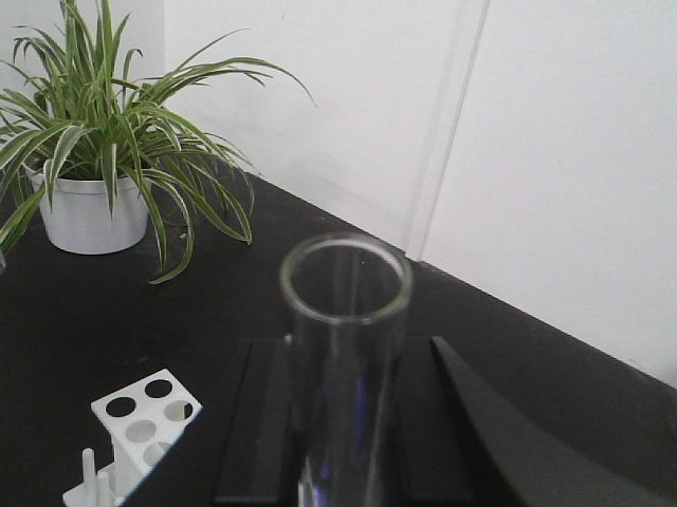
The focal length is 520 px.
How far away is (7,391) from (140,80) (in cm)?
81.4

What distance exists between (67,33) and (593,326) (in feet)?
2.797

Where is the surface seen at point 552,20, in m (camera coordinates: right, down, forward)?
(0.279, -0.284, 0.689)

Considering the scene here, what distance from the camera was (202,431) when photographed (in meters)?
0.084

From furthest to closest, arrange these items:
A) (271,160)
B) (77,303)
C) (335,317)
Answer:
1. (271,160)
2. (77,303)
3. (335,317)

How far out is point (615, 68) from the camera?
2.164 ft

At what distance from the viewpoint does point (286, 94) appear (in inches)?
39.83

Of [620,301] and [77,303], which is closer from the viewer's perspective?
[77,303]

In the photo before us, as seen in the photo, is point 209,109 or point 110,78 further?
point 209,109

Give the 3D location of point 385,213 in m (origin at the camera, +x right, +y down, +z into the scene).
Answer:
(0.085, -0.042, 0.947)

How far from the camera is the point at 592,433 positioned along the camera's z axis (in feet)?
2.055

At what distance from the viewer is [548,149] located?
0.739 metres

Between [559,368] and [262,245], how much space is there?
1.598ft

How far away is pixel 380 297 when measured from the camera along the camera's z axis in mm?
99

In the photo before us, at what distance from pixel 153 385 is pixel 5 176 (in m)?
0.333

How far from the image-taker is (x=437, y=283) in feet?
2.840

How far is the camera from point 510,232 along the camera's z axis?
0.810 meters
